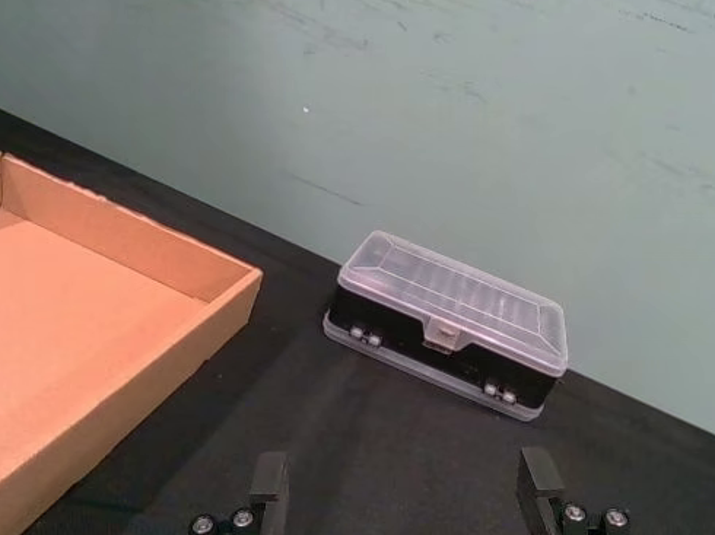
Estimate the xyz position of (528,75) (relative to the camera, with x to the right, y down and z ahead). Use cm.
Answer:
(18.9, -21.2, 63.0)

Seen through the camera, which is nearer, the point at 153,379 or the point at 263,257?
the point at 153,379

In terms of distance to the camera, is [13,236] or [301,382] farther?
[13,236]

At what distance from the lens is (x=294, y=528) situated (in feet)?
0.838

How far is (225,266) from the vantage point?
1.193ft

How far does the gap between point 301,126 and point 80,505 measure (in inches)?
23.02

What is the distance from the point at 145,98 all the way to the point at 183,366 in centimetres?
62.5

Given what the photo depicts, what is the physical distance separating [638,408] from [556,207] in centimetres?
29.3

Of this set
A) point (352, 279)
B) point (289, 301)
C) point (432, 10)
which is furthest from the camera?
point (432, 10)

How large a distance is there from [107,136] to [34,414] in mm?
692

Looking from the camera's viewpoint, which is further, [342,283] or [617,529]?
[342,283]

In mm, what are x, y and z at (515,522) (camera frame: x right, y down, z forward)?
(83, 134, 299)

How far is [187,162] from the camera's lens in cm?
82.5

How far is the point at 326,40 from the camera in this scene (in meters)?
0.694

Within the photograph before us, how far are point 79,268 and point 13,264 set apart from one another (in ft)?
0.120

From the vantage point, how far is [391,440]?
1.060 feet

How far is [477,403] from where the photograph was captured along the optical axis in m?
0.378

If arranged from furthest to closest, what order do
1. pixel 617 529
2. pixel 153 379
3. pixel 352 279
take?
pixel 352 279
pixel 153 379
pixel 617 529

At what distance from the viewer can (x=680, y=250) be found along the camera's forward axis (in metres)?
0.636

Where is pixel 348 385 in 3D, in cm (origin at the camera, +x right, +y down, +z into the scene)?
(-0.6, 7.3, 35.3)

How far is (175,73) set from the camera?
78.1 cm

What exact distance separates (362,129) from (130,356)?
1.572 ft

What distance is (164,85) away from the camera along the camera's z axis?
0.793 meters
